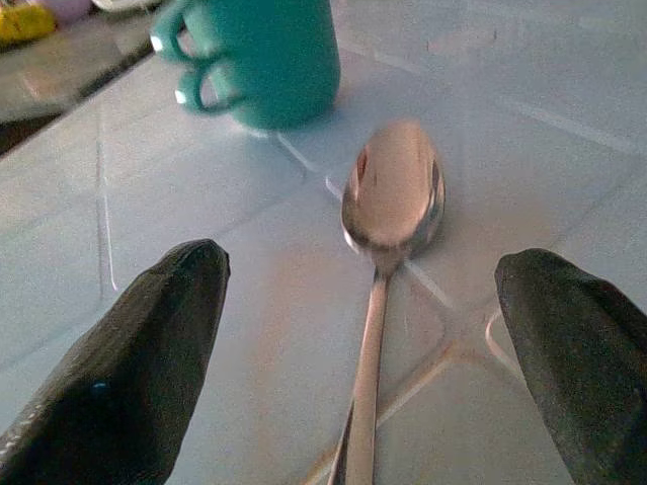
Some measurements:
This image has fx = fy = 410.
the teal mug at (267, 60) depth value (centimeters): 20.4
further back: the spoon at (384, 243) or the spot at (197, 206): spot at (197, 206)
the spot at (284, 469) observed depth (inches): 4.2
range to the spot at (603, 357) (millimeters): 65
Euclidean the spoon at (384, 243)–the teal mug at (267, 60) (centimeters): 12.0
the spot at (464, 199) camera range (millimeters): 163
